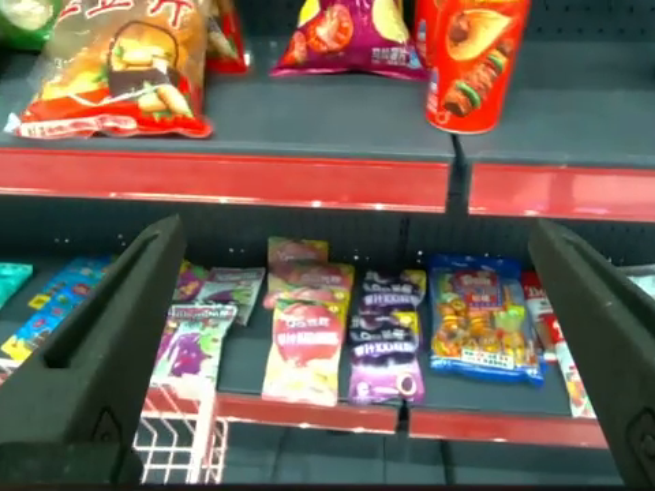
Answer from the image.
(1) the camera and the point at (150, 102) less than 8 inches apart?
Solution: no
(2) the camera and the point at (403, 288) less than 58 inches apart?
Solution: yes
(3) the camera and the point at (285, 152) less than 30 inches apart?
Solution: yes
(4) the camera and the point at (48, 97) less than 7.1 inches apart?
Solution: no
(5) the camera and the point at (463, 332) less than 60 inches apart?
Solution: yes
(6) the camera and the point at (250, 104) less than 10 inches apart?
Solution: no
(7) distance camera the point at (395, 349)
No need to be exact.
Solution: about 27 inches
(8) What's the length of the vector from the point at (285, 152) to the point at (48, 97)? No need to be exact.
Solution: about 9 inches
